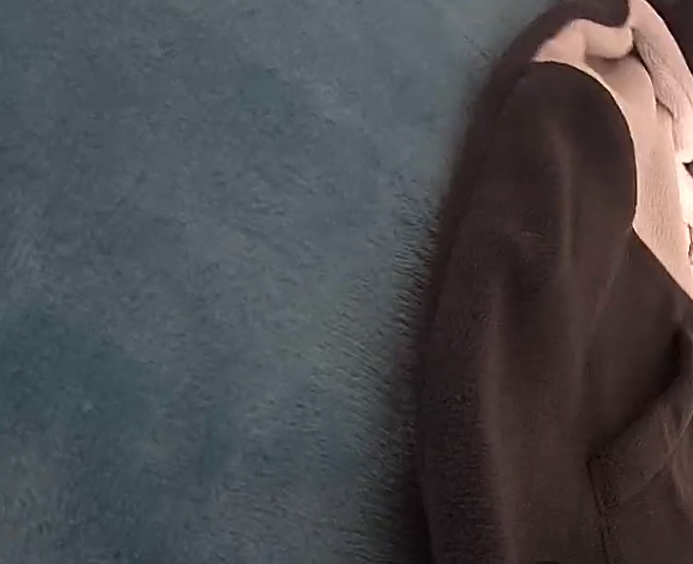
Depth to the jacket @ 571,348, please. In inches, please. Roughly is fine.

It's 5 in away.

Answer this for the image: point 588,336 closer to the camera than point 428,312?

No.

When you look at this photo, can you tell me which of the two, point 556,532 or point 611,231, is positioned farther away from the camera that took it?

That's point 611,231.

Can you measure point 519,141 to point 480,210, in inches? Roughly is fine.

1 in

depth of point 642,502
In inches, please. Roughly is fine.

I'd say 6 in.

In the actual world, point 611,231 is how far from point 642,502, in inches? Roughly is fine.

About 3 in, straight-line.

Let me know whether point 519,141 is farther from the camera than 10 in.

No.

